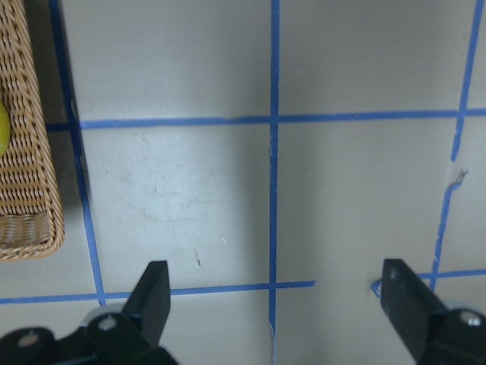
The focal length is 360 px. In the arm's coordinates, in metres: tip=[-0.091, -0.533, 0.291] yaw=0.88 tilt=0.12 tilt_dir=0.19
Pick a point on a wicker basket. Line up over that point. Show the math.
Wicker basket: pixel (29, 152)
Spot straight below the gripper: (242, 147)
Offset right in the image: about -0.238 m
Offset up in the image: about 0.009 m
Image right, in the arm's axes = (cos(yaw), sin(yaw)) = (cos(0.88), sin(0.88)) = (0.637, 0.771)
Image up, in the arm's axes = (-sin(yaw), cos(yaw)) = (-0.771, 0.637)
Move = offset right * image right + offset up * image up = -0.238 * (0.637, 0.771) + 0.009 * (-0.771, 0.637) = (-0.159, -0.178) m
New position = tip + move = (-0.091, -0.533) + (-0.159, -0.178) = (-0.250, -0.711) m
Distance to move = sqrt((-0.159)^2 + (-0.178)^2) = 0.239 m
Lined up before moving (within 0.02 m)? 0.239 >= 0.02, so no
